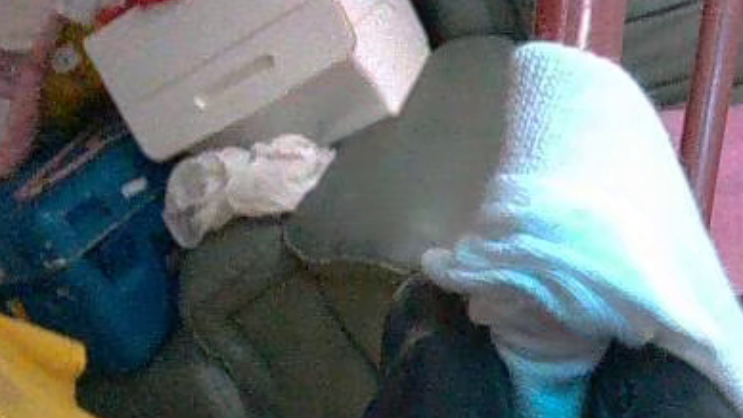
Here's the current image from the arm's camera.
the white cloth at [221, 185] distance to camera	102 cm
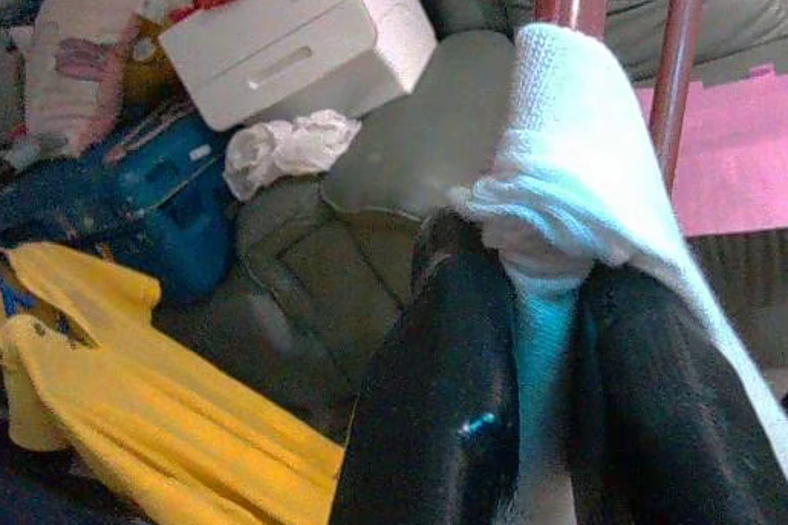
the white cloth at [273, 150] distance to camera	100 cm
